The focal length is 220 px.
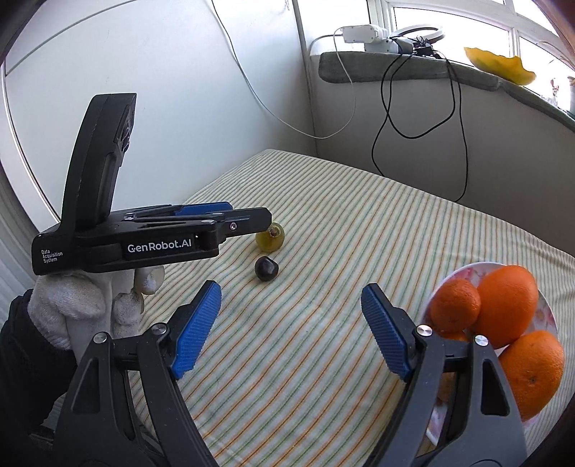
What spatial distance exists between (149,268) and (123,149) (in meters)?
0.087

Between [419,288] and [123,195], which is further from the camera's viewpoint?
[123,195]

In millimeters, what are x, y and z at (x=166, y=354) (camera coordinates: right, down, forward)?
(-44, 46, 61)

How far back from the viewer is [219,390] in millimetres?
140

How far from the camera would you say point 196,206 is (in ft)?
0.640

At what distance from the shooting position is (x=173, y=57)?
0.244 metres

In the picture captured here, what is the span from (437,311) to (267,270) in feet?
0.515

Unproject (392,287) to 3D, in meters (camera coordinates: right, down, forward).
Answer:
(0.099, 0.058, 0.189)

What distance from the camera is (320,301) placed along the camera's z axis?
0.643 feet

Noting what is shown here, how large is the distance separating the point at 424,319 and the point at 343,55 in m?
0.536

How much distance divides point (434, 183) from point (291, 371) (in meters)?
0.500

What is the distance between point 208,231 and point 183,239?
1.4cm

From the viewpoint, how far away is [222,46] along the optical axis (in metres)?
0.296

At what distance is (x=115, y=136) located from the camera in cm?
8.7

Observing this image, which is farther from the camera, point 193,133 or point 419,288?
point 193,133

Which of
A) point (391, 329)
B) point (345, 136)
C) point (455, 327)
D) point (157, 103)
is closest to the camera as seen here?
point (391, 329)

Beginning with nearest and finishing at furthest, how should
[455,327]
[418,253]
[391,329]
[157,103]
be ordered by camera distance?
[391,329] → [455,327] → [418,253] → [157,103]

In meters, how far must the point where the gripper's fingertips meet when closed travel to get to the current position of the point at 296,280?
0.091

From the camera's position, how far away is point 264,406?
5.05 inches

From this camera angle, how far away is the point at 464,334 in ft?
0.351

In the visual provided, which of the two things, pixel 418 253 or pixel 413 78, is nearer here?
pixel 418 253

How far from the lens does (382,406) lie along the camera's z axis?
0.369 ft

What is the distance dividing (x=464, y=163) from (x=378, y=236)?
1.129 feet

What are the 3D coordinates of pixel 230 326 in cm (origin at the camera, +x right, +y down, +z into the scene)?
(-5.6, 9.4, 18.9)

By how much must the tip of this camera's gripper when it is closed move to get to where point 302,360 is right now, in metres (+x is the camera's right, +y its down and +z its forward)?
(0.010, 0.070, 0.025)

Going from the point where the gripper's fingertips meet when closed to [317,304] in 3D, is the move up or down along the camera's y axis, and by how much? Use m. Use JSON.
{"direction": "down", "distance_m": 0.035}

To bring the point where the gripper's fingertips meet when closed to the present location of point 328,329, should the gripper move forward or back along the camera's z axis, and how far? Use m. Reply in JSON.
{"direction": "forward", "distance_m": 0.043}
